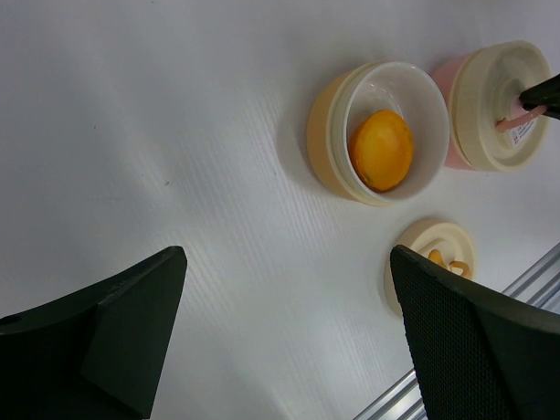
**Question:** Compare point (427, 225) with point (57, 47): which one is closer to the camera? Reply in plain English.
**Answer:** Point (57, 47) is the nearer one.

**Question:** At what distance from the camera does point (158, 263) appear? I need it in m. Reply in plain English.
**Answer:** Looks like 0.123m.

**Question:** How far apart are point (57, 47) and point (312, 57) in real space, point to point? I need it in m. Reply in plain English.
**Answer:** 0.184m or so.

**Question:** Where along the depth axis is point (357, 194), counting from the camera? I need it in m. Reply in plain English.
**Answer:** About 0.280m.

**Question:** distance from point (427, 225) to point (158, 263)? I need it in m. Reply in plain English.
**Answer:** Roughly 0.305m in a straight line.

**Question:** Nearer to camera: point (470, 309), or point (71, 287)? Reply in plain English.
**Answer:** Closer: point (470, 309)

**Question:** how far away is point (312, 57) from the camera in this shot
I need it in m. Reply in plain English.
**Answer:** Approximately 0.295m.

